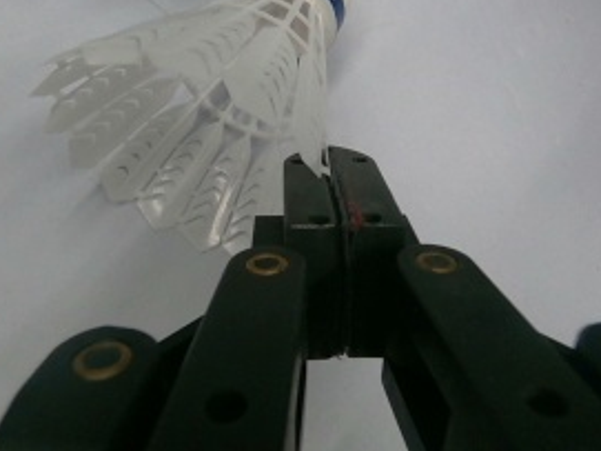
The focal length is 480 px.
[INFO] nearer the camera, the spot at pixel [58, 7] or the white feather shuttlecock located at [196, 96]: The white feather shuttlecock located at [196, 96].
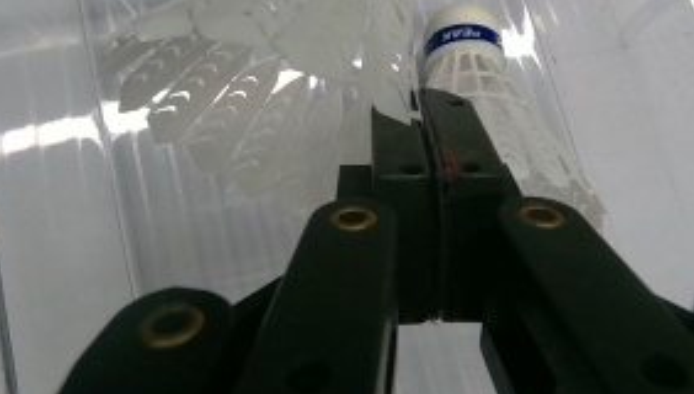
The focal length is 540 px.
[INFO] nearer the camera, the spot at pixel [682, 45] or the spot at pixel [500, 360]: The spot at pixel [500, 360].
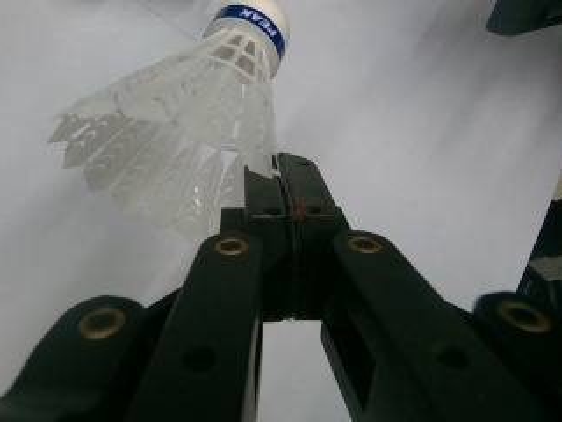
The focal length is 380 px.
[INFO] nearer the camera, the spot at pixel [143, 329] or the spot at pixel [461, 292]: The spot at pixel [143, 329].
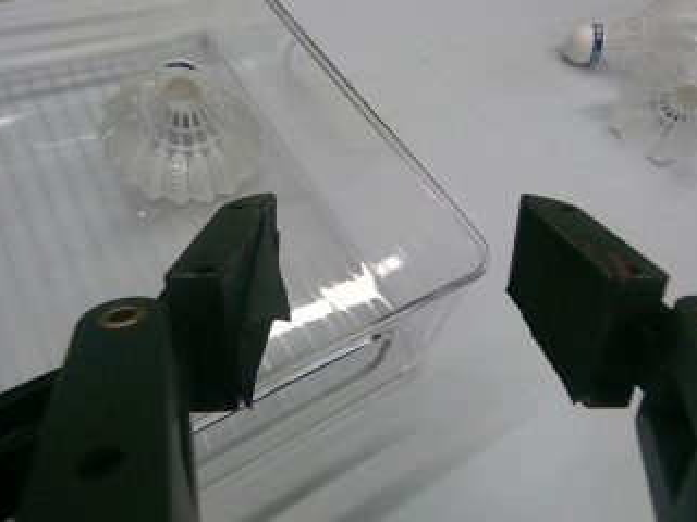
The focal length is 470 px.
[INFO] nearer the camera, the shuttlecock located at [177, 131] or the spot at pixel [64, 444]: The spot at pixel [64, 444].
